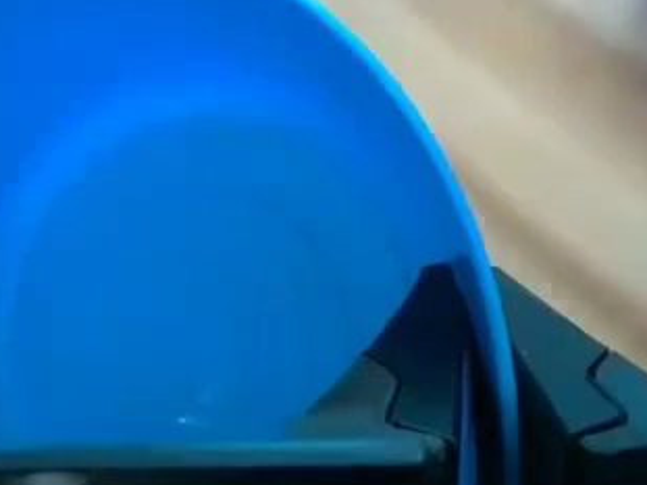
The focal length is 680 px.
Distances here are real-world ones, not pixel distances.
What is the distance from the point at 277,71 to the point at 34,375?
8.5 cm

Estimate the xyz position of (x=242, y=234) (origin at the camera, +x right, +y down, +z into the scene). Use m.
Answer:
(-0.016, -0.002, 0.139)

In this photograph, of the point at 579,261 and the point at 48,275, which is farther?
the point at 579,261

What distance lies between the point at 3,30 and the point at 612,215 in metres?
0.254

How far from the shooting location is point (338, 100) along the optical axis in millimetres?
120

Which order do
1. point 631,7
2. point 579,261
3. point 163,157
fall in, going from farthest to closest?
point 631,7 > point 579,261 > point 163,157

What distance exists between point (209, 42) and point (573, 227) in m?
0.222

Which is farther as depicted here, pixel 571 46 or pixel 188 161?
pixel 571 46

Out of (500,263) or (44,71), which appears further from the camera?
(500,263)

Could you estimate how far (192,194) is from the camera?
142 millimetres

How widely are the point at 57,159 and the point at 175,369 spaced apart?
0.164 ft

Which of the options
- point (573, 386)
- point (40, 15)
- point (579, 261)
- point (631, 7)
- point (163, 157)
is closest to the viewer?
point (573, 386)

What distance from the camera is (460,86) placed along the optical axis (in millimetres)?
339

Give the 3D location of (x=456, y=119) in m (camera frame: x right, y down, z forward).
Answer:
(0.068, -0.062, 0.334)

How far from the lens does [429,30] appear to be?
35.6 centimetres

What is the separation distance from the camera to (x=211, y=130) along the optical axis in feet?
0.451

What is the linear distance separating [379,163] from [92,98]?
6.0 centimetres

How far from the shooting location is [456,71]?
34.3 centimetres

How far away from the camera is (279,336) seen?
0.137 metres

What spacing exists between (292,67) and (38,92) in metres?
0.052

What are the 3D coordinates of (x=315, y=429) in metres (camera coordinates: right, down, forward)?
(0.000, 0.016, 0.062)

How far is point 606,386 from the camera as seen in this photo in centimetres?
6.5

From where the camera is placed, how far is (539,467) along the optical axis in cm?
6.9
